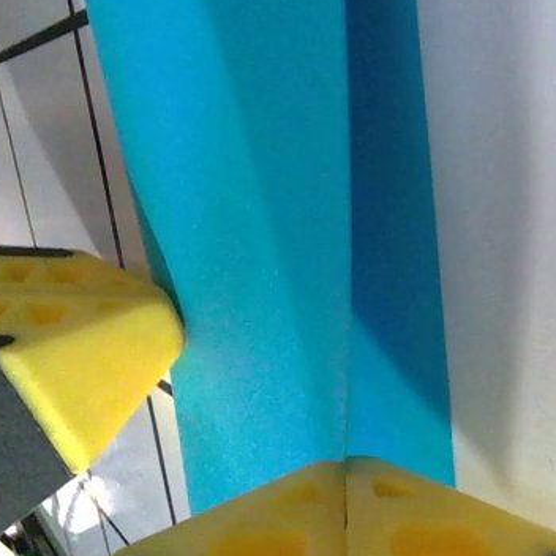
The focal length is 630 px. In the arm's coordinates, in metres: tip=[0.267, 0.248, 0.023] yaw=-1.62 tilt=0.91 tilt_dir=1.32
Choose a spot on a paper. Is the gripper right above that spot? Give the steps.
Paper: at (251, 146)
Spot straight below the gripper: (400, 462)
Error right in the picture ~ -0.025 m
Error up in the picture ~ 0.049 m
Picture right, in the arm's axes = (cos(yaw), sin(yaw)) = (cos(-1.62), sin(-1.62)) = (-0.049, -0.999)
Picture up, in the arm's axes = (-sin(yaw), cos(yaw)) = (0.999, -0.049)
Move = error right * picture right + error up * picture up = -0.025 * (-0.049, -0.999) + 0.049 * (0.999, -0.049) = (0.050, 0.023) m
Goal = tip + move = (0.267, 0.248) + (0.050, 0.023) = (0.317, 0.271) m
Length of the move = sqrt(0.050**2 + 0.023**2) = 0.055 m
Lined up (within 0.02 m)? 0.055 >= 0.02, so no
